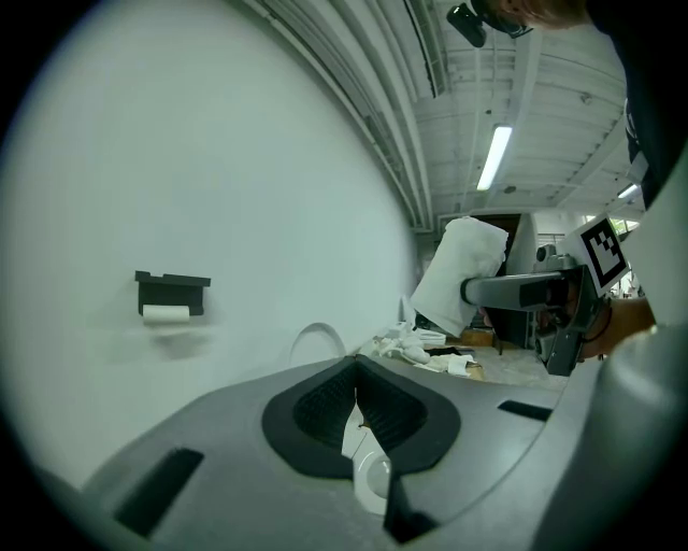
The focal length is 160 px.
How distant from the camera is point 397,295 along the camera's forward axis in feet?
7.085

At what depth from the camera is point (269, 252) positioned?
55.3 cm

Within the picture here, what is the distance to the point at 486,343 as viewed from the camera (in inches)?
95.17

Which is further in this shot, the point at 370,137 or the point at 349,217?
the point at 370,137

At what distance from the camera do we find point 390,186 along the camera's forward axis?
2072 mm

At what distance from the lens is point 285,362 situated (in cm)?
38.9

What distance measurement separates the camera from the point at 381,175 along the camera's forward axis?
1749mm

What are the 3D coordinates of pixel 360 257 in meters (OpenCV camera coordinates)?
(0.096, -0.132, 1.207)

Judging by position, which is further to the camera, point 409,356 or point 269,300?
point 409,356

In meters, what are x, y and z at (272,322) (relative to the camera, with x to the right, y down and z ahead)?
(-0.280, 0.174, 0.559)

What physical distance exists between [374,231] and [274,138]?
110.7cm

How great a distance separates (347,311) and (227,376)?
74.5 centimetres

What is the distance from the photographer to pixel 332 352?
0.629 m

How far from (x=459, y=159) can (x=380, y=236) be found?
1.804 meters

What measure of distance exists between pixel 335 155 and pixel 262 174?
651 mm

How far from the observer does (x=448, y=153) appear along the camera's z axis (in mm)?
1702
